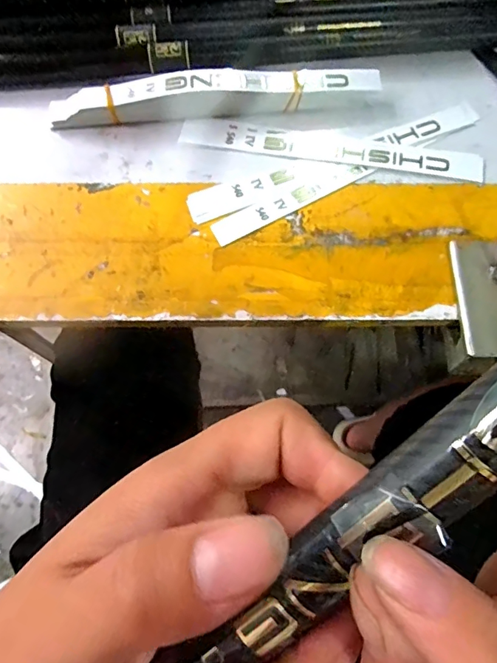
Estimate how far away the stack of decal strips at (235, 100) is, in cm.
35.3
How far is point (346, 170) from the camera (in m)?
0.344
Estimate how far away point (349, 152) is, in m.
0.352
